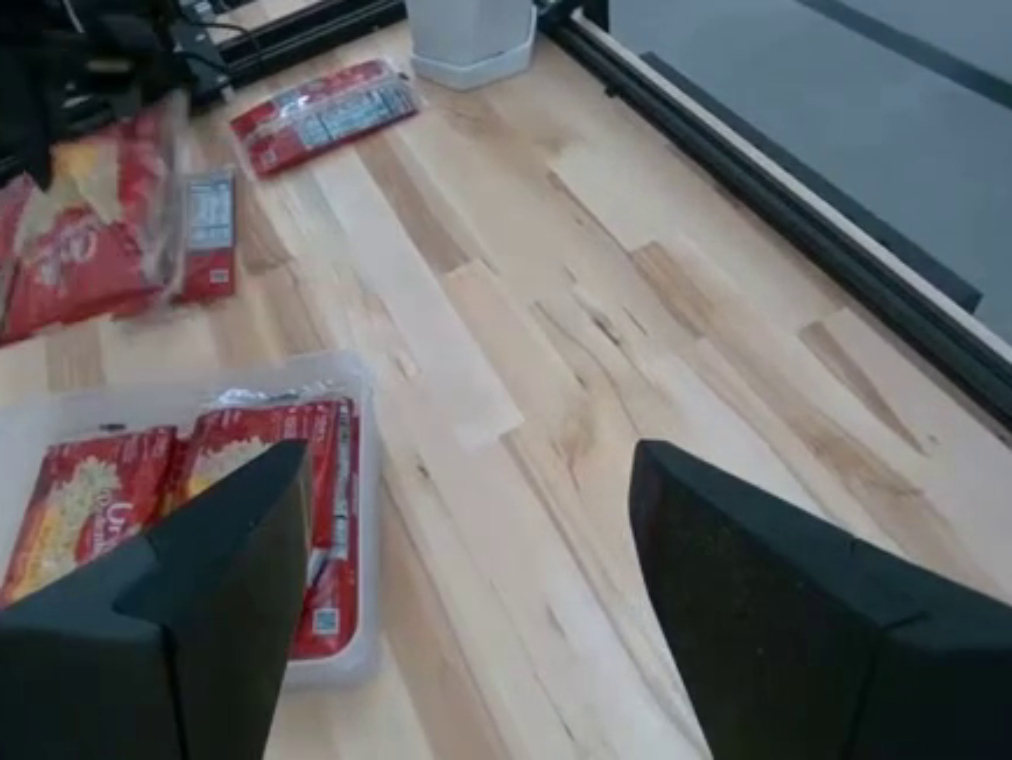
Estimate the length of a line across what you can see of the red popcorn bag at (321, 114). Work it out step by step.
True size ≈ 17.3 cm
Edge pixels: (243, 148), (404, 79)
Size in pixels = √((404 - 243)² + (148 - 79)²) = 175 px
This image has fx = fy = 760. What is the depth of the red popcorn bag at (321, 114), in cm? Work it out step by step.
Depth = focal length · true size / size in pixels = 760 · 17.3 / 175 = 75.1 cm
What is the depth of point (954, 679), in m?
0.05
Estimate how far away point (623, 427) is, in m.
0.46
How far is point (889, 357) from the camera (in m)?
0.46
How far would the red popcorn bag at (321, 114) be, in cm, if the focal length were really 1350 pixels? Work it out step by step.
Depth = focal length · true size / size in pixels = 1350 · 17.3 / 175 = 133.5 cm
